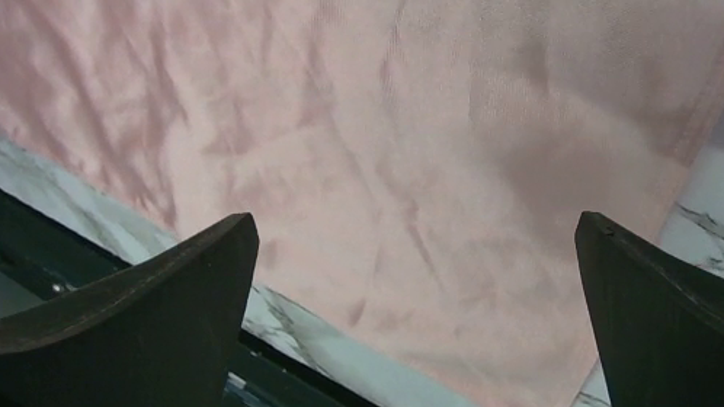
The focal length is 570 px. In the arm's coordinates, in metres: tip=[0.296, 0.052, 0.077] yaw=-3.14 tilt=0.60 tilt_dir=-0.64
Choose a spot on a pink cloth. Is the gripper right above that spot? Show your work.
Pink cloth: at (399, 45)
Going straight down, the gripper lands at: (508, 123)
Offset right in the image ≈ -0.043 m
Offset up in the image ≈ 0.021 m
Image right, in the arm's axes = (cos(yaw), sin(yaw)) = (cos(-3.14), sin(-3.14)) = (-1.000, -0.002)
Image up, in the arm's axes = (-sin(yaw), cos(yaw)) = (0.002, -1.000)
Move = offset right × image right + offset up × image up = -0.043 × (-1.000, -0.002) + 0.021 × (0.002, -1.000) = (0.043, -0.021) m
New position = tip + move = (0.296, 0.052) + (0.043, -0.021) = (0.339, 0.031) m
Distance to move = √(0.043² + (-0.021)²) = 0.048 m
Lined up (within 0.02 m)? 0.048 ≥ 0.02, so no
